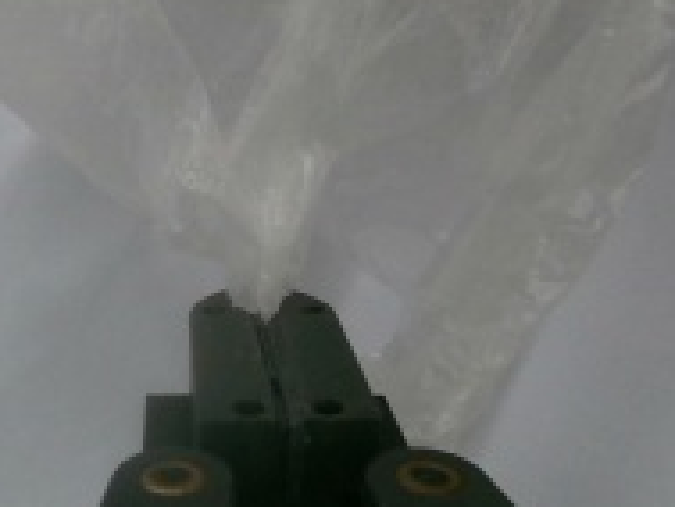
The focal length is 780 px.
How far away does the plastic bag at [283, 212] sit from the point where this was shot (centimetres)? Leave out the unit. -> 11.3
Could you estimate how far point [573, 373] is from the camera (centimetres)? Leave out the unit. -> 14.5
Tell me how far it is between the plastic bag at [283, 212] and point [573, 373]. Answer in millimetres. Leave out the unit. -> 64
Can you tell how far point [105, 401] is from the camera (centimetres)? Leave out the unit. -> 12.3
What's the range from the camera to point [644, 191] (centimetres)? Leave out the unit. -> 15.8
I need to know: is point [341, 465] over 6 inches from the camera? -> nope
